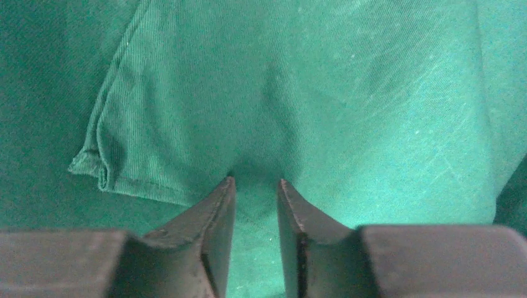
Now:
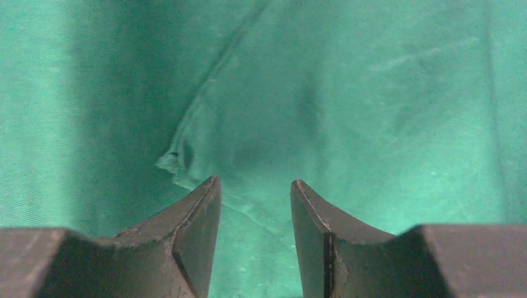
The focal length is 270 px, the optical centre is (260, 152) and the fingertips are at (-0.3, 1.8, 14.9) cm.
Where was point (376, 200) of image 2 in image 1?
[357, 173]
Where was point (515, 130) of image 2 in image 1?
[503, 70]
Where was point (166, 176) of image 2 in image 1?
[88, 182]
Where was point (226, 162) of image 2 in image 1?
[170, 151]
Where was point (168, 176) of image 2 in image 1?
[91, 182]
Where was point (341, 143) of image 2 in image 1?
[310, 110]
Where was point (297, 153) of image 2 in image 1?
[258, 128]
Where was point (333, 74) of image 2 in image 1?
[289, 23]
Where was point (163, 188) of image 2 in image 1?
[89, 199]
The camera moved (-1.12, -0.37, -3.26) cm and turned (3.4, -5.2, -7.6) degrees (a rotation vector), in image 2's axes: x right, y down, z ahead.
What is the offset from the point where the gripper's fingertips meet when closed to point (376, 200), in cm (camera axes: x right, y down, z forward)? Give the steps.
Same point in image 1: (357, 173)
Lens distortion: small
Without the rotation = (357, 173) rotated by (-3.4, 5.2, 7.6) degrees = (382, 205)
Shift in x = 382 - 376 = 6 px, too small to triangulate
Depth ~ 18.7 cm
Right of the camera = (x - centre x) * depth / focal length = (376 - 260) * 18.7 / 270 = 8.0 cm
Down from the camera = (y - centre y) * depth / focal length = (200 - 152) * 18.7 / 270 = 3.3 cm
From the fingertips = (right, down, depth) - fingertips = (8.0, 3.3, 18.7) - (-0.3, 1.8, 14.9) = (8.3, 1.5, 3.8) cm
If I closed now, would that point be between the fingertips? no
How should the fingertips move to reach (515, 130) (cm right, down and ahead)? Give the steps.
Same point in image 1: (503, 70)
Lens distortion: small
Without the rotation = (503, 70) rotated by (-3.4, 5.2, 7.6) degrees = (556, 117)
Shift in x = 556 - 515 = 41 px
Pixels from centre = 556 - 260 = 296 px
Depth = (focal length * move right - pixels from centre * move ahead) / shift = (270 * (-1.12) - 296 * (-3.26)) / 41 = (-302.4 - (-964.96)) / 41 = 662.56 / 41 = 16.2 cm
Right of the camera ~ 15.5 cm
Down from the camera ~ -1.3 cm
From the fingertips = (right, down, depth) - fingertips = (15.5, -1.3, 16.2) - (-0.3, 1.8, 14.9) = (15.8, -3.1, 1.3) cm
If I closed now, would that point be between the fingertips? no
